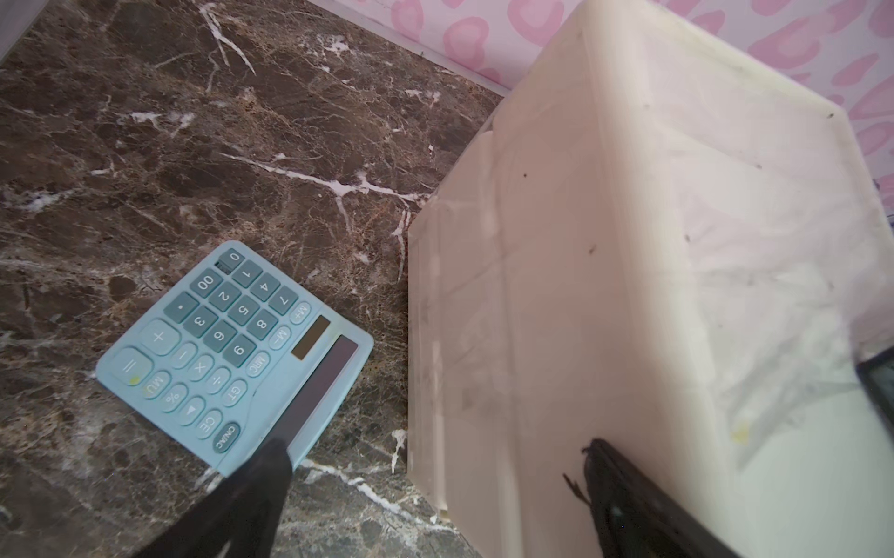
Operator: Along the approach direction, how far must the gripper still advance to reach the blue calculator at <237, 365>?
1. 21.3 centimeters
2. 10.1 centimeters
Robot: 2. 10.1 centimeters
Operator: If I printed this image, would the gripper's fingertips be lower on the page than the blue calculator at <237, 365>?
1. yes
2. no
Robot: 1. yes
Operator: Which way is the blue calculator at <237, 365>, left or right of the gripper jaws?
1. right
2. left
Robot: 2. left
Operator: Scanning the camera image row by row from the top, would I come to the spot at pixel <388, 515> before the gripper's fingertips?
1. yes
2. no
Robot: 2. no
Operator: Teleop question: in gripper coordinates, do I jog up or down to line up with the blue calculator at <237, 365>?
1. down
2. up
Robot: 1. down
